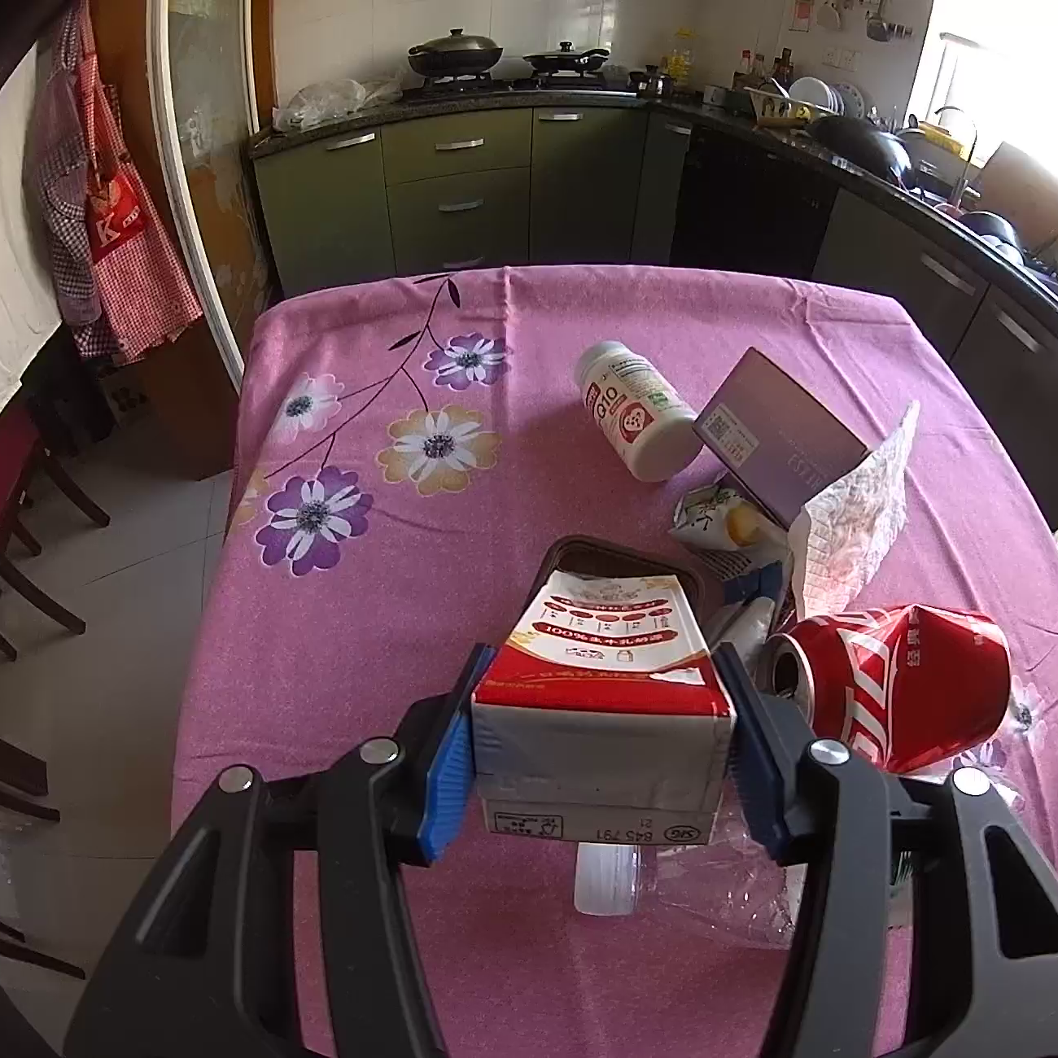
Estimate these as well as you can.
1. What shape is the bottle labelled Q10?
It is cylindrical with rounded shoulders.
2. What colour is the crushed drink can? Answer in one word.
Red
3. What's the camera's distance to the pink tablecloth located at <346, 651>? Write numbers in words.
Twenty centimetres.
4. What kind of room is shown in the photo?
It is a kitchen with cabinets, a stove and a worktop.
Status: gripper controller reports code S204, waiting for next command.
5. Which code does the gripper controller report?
Code S204
